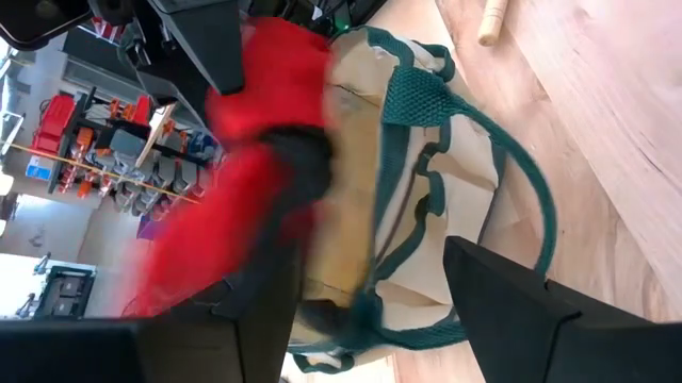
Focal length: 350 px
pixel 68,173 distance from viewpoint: 278 cm
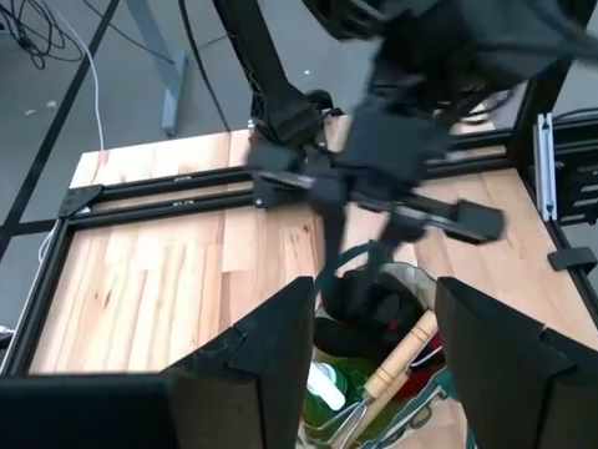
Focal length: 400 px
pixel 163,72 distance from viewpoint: 226 cm
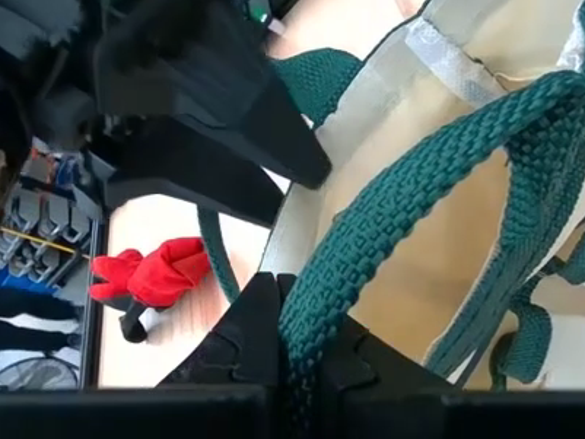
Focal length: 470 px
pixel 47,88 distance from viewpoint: 14 cm
